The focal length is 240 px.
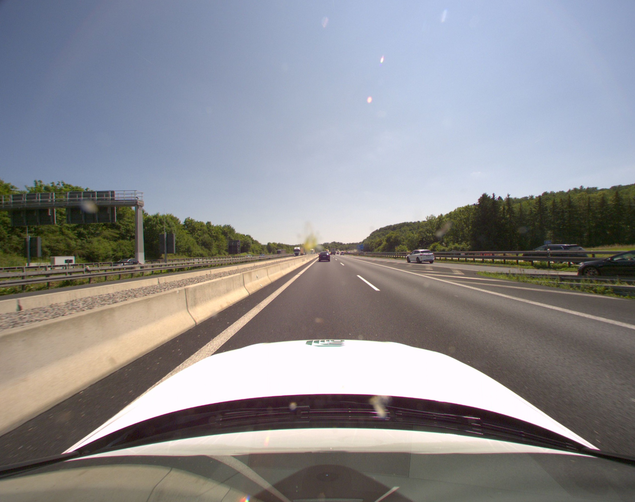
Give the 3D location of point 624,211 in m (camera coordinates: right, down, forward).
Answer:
(75.10, -9.35, 58.91)

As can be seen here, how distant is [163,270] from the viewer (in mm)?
28327

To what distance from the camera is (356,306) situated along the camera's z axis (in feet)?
21.5

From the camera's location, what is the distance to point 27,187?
37.2 metres

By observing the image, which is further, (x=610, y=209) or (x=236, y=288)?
(x=610, y=209)

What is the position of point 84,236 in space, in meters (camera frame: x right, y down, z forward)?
(-40.56, -2.16, 40.51)

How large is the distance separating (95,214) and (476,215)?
92503mm

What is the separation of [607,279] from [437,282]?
5.96 m

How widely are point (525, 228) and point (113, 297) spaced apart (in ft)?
301

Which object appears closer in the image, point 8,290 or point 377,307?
point 377,307

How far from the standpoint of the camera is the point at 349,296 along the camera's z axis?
25.6 feet

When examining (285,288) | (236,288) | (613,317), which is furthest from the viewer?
(285,288)

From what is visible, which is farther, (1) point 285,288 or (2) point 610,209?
(2) point 610,209

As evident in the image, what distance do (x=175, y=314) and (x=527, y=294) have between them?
10106mm

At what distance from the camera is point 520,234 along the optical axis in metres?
69.3

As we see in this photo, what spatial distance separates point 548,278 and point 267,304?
43.8ft

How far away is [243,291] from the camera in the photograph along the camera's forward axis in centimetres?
821

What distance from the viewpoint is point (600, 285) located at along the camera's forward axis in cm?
837

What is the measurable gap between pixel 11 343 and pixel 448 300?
328 inches

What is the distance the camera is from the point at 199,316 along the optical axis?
5.27 metres

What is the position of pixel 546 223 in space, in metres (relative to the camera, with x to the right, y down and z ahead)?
(68.97, -8.03, 73.07)

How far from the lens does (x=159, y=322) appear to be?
4164mm

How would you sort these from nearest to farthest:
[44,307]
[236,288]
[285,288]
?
[44,307], [236,288], [285,288]
